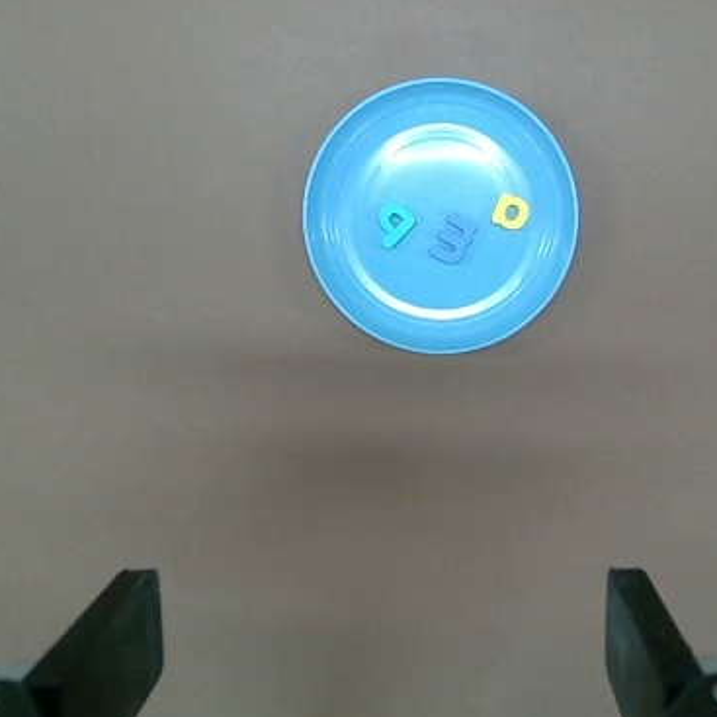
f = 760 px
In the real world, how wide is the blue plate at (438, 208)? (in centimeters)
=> 19.7 centimeters or so.
